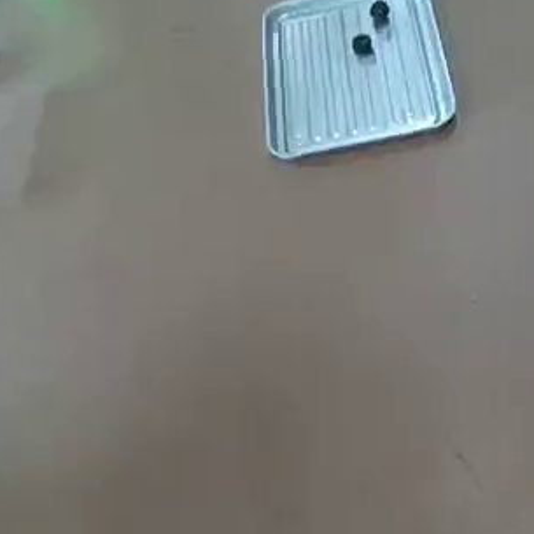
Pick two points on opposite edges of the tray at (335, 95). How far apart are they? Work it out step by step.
Real span ≈ 19.9 cm
Edges: (265, 83), (442, 47)
Apparent span = √((442 - 265)² + (83 - 47)²) = 181 px
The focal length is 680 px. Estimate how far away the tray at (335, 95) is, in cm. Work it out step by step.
Distance from the camera = focal length · real span / apparent span = 680 · 19.9 / 181 = 74.8 cm
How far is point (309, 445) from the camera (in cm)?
55.2
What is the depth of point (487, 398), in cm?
54.2
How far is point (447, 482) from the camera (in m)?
0.516
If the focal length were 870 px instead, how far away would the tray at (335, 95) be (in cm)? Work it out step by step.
Distance from the camera = focal length · real span / apparent span = 870 · 19.9 / 181 = 95.7 cm
